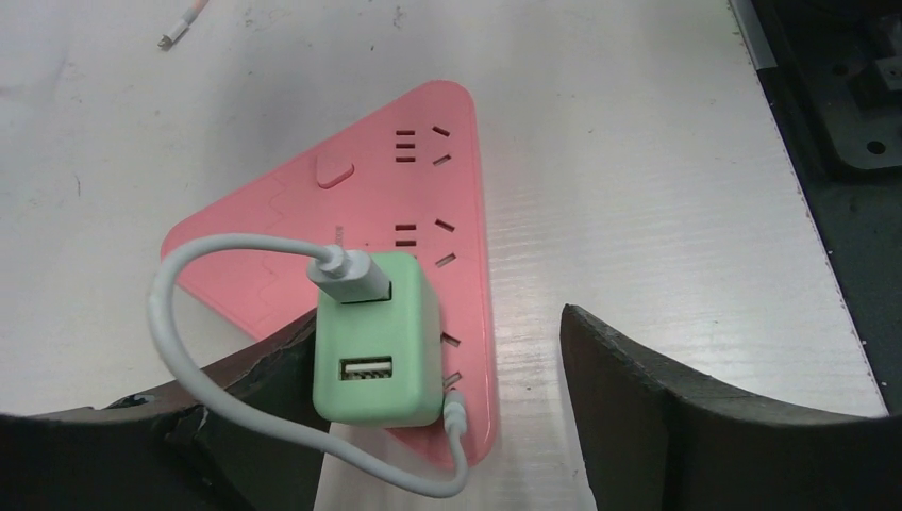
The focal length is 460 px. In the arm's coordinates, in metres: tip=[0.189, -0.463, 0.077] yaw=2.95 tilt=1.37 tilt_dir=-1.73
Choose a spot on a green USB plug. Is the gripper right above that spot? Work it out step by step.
Green USB plug: at (377, 364)
Where the gripper would land: (461, 336)
Offset right in the image ≈ -0.013 m
Offset up in the image ≈ -0.024 m
Image right, in the arm's axes = (cos(yaw), sin(yaw)) = (cos(2.95), sin(2.95)) = (-0.982, 0.190)
Image up, in the arm's axes = (-sin(yaw), cos(yaw)) = (-0.190, -0.982)
Move = offset right × image right + offset up × image up = -0.013 × (-0.982, 0.190) + (-0.024) × (-0.190, -0.982) = (0.017, 0.021) m
New position = tip + move = (0.189, -0.463) + (0.017, 0.021) = (0.206, -0.442) m
Distance to move = √(0.017² + 0.021²) = 0.027 m
Lined up (within 0.02 m)? 0.027 ≥ 0.02, so no
